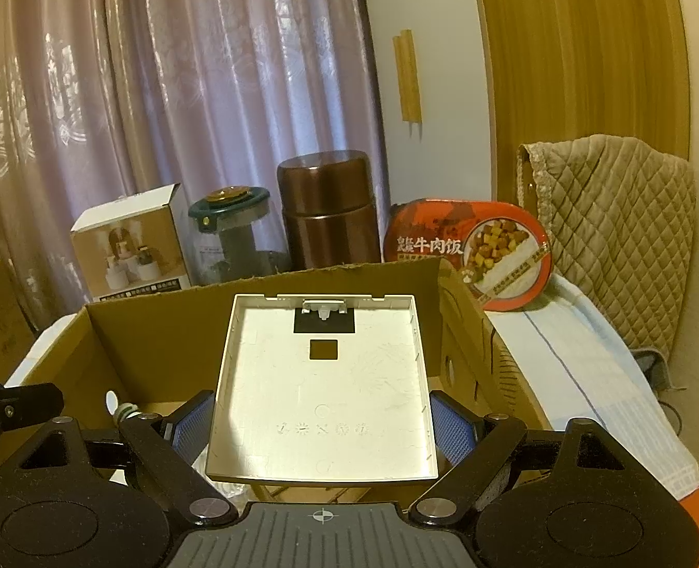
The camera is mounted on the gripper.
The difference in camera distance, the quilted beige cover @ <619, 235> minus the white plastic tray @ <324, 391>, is fifteen inches.
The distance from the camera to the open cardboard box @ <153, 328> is thirteen inches.
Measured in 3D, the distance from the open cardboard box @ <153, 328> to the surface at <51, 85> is fifty-five inches.
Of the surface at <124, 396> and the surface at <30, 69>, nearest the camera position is the surface at <124, 396>.
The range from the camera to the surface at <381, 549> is two inches.
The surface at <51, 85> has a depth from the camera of thirty-nine inches.
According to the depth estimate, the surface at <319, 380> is six inches from the camera.
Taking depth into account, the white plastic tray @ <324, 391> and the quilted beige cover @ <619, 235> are twenty-three inches apart.
